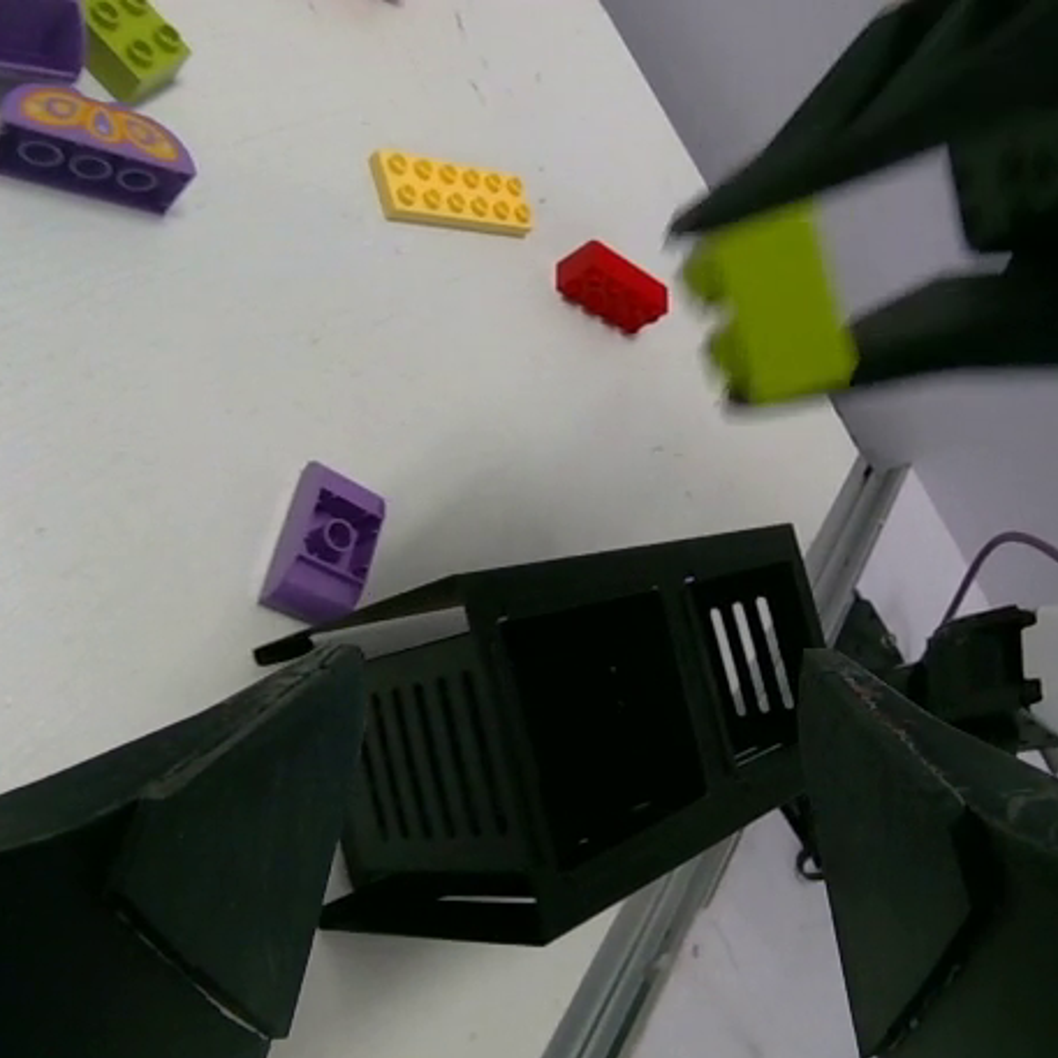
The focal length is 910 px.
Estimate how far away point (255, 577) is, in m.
0.353
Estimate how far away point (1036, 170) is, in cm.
19.4
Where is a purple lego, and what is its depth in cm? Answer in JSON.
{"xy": [332, 531], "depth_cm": 36.7}
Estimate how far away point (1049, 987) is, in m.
0.063
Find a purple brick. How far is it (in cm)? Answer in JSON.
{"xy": [21, 40], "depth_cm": 30.4}
